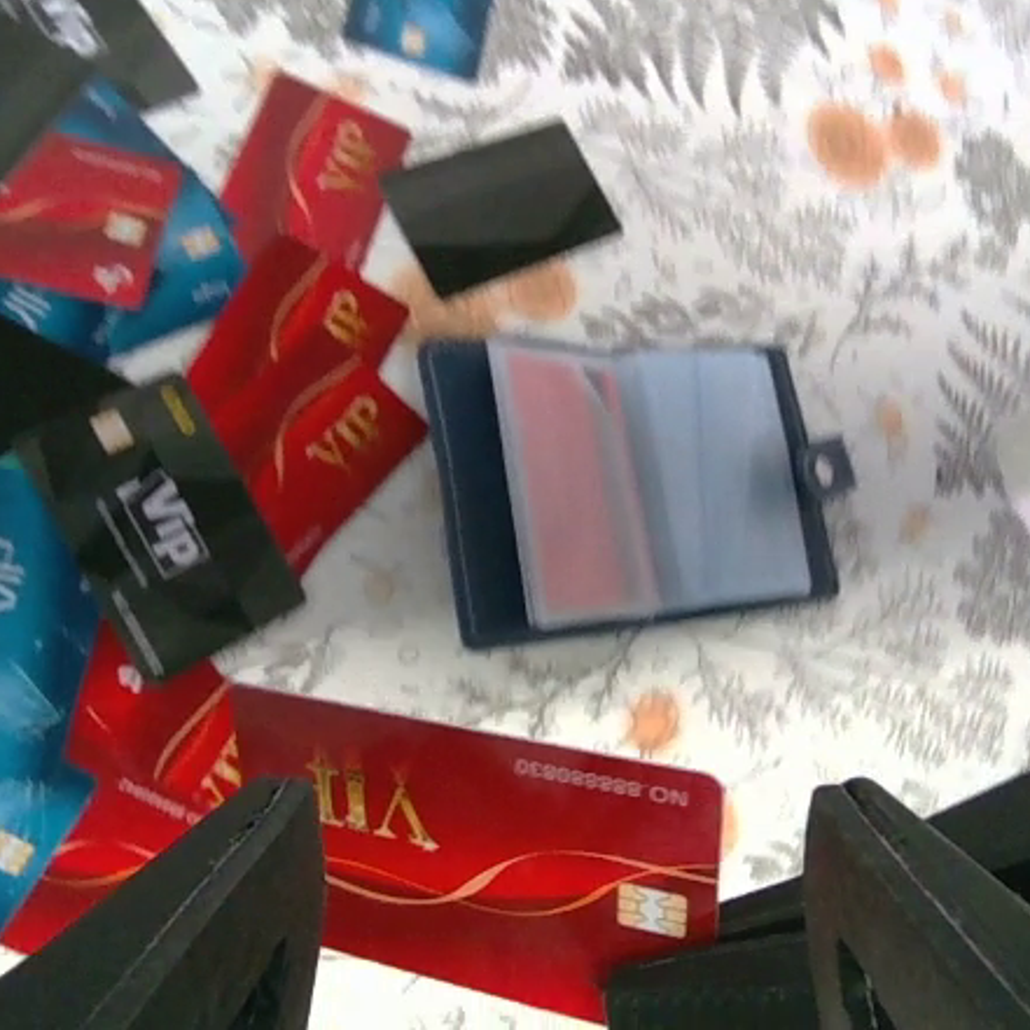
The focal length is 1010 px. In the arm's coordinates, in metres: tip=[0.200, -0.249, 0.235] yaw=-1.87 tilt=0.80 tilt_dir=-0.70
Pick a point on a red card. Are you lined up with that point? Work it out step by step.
Red card: pixel (491, 832)
Going straight down, the gripper lands at: (395, 803)
Error right in the image: about 0.014 m
Error up in the image: about -0.005 m
Image right, in the arm's axes = (cos(yaw), sin(yaw)) = (cos(-1.87), sin(-1.87)) = (-0.295, -0.956)
Image up, in the arm's axes = (-sin(yaw), cos(yaw)) = (0.956, -0.295)
Move = error right * image right + error up * image up = 0.014 * (-0.295, -0.956) + (-0.005) * (0.956, -0.295) = (-0.009, -0.012) m
New position = tip + move = (0.200, -0.249) + (-0.009, -0.012) = (0.191, -0.261) m
Length of the move = sqrt((-0.009)^2 + (-0.012)^2) = 0.015 m
Lined up (within 0.02 m)? 0.015 < 0.02, so yes
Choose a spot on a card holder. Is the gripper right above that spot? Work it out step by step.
Card holder: pixel (631, 482)
Going straight down, the gripper lands at: (395, 803)
Error right in the image: about 0.111 m
Error up in the image: about 0.101 m
Image right, in the arm's axes = (cos(yaw), sin(yaw)) = (cos(-1.87), sin(-1.87)) = (-0.295, -0.956)
Image up, in the arm's axes = (-sin(yaw), cos(yaw)) = (0.956, -0.295)
Move = error right * image right + error up * image up = 0.111 * (-0.295, -0.956) + 0.101 * (0.956, -0.295) = (0.064, -0.136) m
New position = tip + move = (0.200, -0.249) + (0.064, -0.136) = (0.264, -0.385) m
Length of the move = sqrt(0.064^2 + (-0.136)^2) = 0.150 m
Lined up (within 0.02 m)? 0.150 >= 0.02, so no
